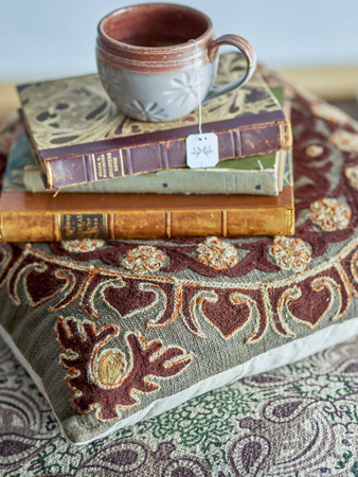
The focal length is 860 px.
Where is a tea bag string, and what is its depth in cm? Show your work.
Pixel: (198, 80)
Endpoints: (194, 39), (201, 134)
Apparent size = √((201 - 194)² + (134 - 39)²) = 95 px
Real size ≈ 6.6 cm
Distance = focal length × real size / apparent size = 860 × 6.6 / 95 = 59.7 cm
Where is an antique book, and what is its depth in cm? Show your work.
Pixel: (143, 145)
Endpoints: (29, 135), (287, 120)
Apparent size = √((287 - 29)² + (135 - 120)²) = 258 px
Real size ≈ 18.7 cm
Distance = focal length × real size / apparent size = 860 × 18.7 / 258 = 62.3 cm
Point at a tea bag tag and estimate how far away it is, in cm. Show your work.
Pixel: (202, 151)
Endpoints: (193, 168), (212, 133)
Apparent size = √((212 - 193)² + (168 - 133)²) = 40 px
Real size ≈ 2.8 cm
Distance = focal length × real size / apparent size = 860 × 2.8 / 40 = 60.2 cm
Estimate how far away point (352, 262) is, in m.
0.623
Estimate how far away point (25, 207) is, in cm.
62.6
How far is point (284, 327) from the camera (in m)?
0.596
